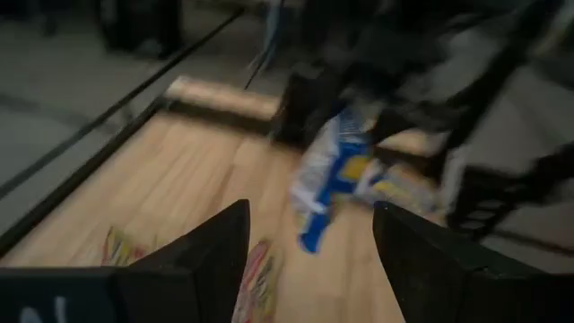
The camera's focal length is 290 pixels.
Input: How far away from the viewer does the spot at pixel (225, 82) sit (meters)? No need to be exact.
Output: 2.9
Input: what depth is the spot at pixel (175, 128) at
In meters, please. No need to be exact.
Output: 0.7
Input: how far is the spot at pixel (114, 28) from the spot at pixel (14, 86) in real life
In meters, please. No need to be exact.
Output: 1.0
Input: whether the spot at pixel (465, 246) is farther from the viewer than the spot at pixel (114, 28)
Write 1 for yes and 0 for no.
Output: 0
